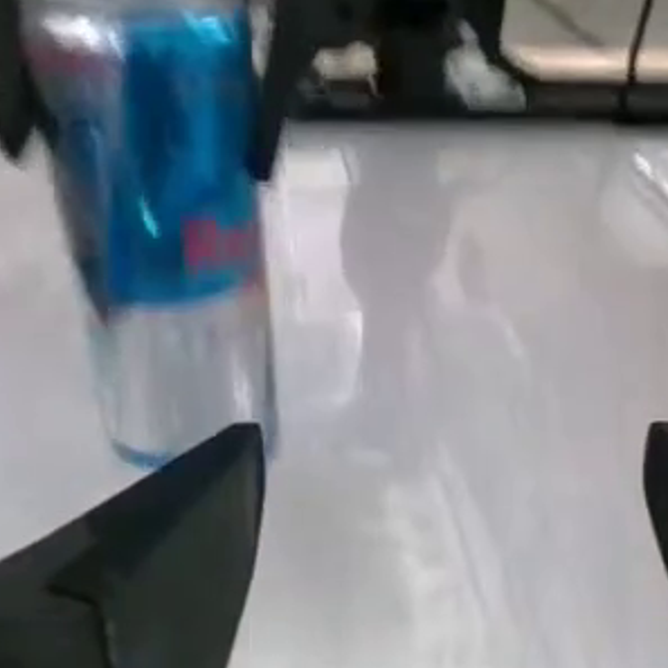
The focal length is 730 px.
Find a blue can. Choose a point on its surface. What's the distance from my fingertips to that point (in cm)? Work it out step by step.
Where the fingertips would meet: pixel (466, 458), depth ~ 10.9 cm
Blue can: pixel (163, 237), depth ~ 18.7 cm
Ahead = object depth - fingertip depth = 18.7 - 10.9 = 7.8 cm
Right of the fingertips ~ -7.0 cm
Down from the fingertips ~ -4.3 cm
Straight-line distance = sqrt(ahead**2 + right**2 + down**2) = sqrt(7.8**2 + (-7.0)**2 + (-4.3)**2) = 11.3 cm
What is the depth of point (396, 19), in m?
0.53
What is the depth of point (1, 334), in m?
0.33
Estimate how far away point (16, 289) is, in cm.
35.7
